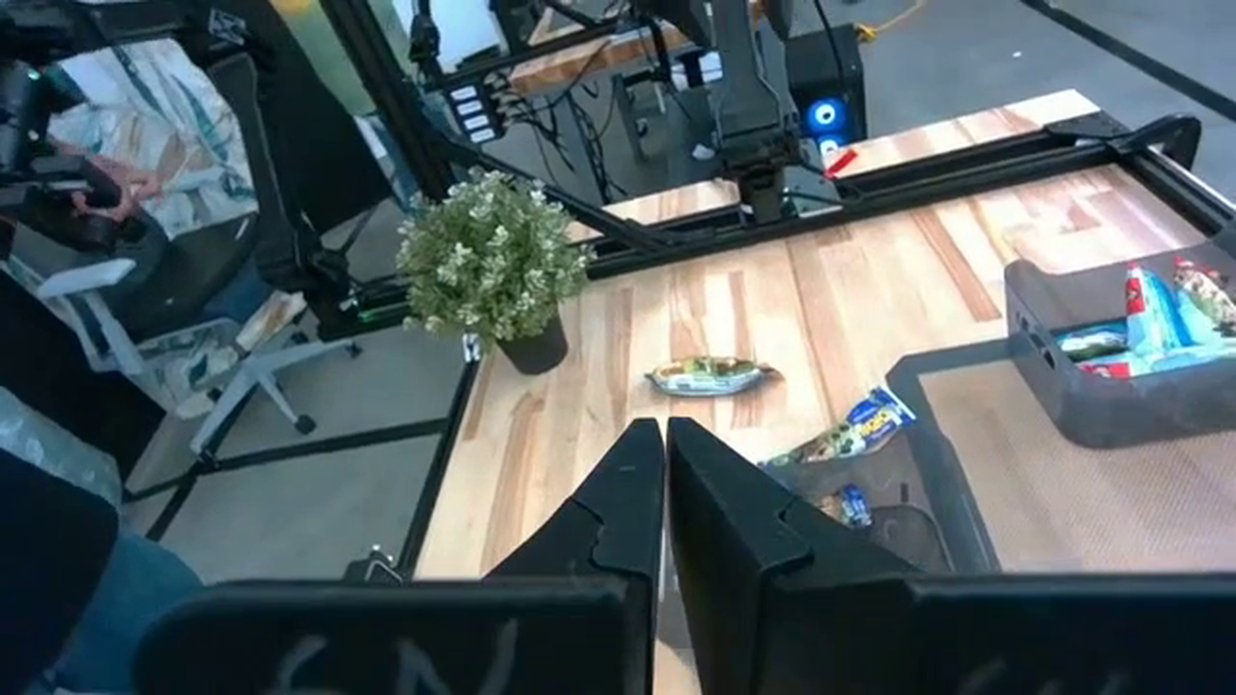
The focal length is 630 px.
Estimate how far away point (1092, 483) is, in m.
0.42
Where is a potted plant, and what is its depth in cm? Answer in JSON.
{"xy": [491, 263], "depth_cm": 55.9}
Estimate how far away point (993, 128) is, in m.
0.78
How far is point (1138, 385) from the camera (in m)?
0.40
